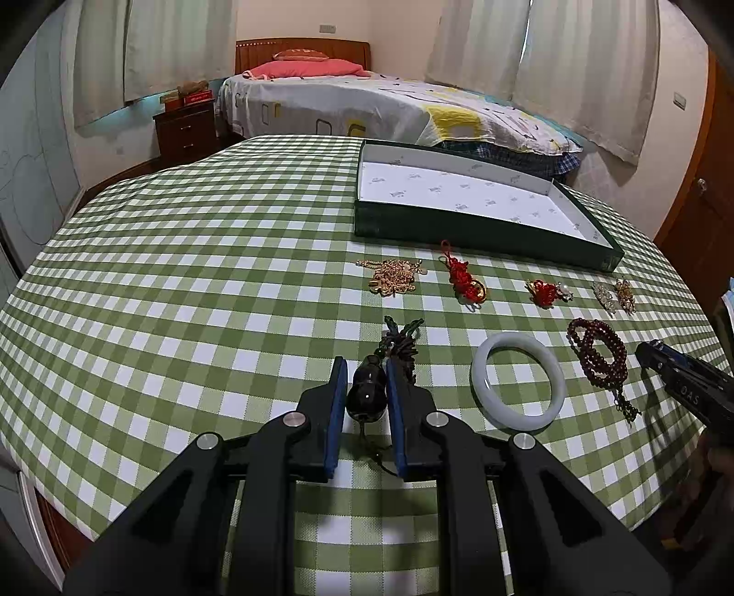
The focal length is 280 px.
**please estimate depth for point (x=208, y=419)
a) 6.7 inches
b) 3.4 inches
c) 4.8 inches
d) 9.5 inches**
c)

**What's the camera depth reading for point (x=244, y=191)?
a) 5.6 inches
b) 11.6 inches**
b)

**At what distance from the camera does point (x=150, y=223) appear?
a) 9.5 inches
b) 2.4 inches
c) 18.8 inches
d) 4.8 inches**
a)

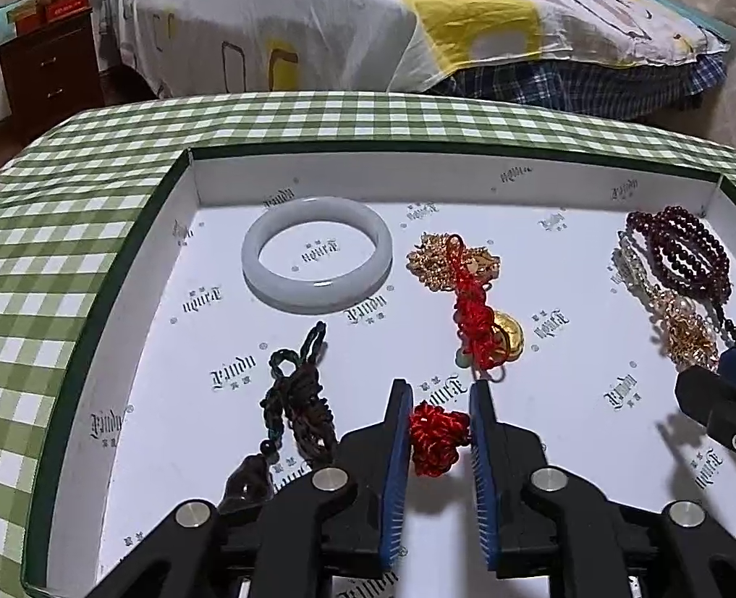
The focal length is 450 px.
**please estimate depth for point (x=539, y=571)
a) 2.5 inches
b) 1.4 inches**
a)

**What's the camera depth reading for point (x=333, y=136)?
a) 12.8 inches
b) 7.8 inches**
a)

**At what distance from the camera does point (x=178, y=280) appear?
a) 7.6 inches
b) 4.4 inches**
a)

